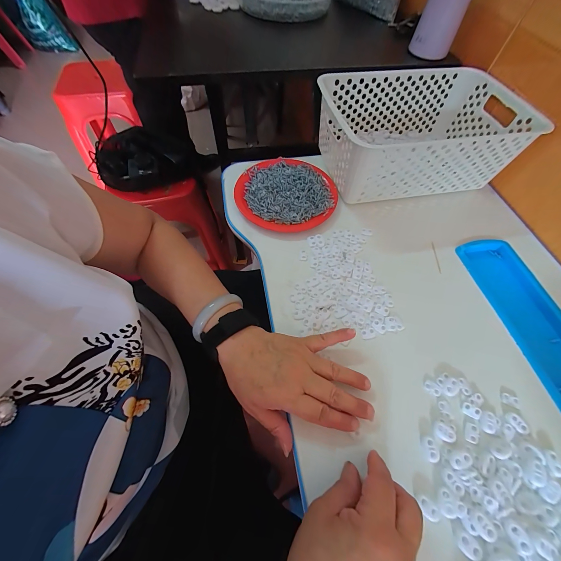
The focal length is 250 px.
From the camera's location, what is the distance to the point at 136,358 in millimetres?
236

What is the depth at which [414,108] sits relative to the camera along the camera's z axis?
48.0 cm

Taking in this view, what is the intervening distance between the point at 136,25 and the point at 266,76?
94.4 cm

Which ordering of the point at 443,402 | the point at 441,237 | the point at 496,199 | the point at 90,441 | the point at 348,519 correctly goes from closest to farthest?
the point at 348,519 < the point at 90,441 < the point at 443,402 < the point at 441,237 < the point at 496,199

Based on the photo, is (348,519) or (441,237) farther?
(441,237)

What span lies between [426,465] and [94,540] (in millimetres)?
329

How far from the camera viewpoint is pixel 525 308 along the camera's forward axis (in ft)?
1.175

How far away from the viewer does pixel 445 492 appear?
232 mm

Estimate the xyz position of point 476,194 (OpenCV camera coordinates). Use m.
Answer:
(0.349, -0.153, 0.443)

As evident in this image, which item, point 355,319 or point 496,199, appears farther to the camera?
point 496,199

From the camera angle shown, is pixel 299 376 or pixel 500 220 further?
pixel 500 220

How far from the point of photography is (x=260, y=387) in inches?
9.52

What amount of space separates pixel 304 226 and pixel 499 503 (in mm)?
364

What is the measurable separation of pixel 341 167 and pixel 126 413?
1.352ft

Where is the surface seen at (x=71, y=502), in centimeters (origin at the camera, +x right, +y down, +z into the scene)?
(-16.0, 17.1, 19.1)

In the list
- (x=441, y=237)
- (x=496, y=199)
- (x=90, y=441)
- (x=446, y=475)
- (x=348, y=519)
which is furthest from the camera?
(x=496, y=199)

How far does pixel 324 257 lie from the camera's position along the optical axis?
36.4 cm

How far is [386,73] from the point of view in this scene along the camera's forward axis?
425 mm

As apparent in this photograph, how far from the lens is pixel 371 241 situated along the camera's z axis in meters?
0.385

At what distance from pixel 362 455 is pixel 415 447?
5.6 centimetres

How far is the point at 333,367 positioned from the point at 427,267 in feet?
0.718

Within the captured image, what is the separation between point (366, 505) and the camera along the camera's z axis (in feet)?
0.596

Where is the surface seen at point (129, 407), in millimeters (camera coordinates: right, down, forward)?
(-136, 115, 225)
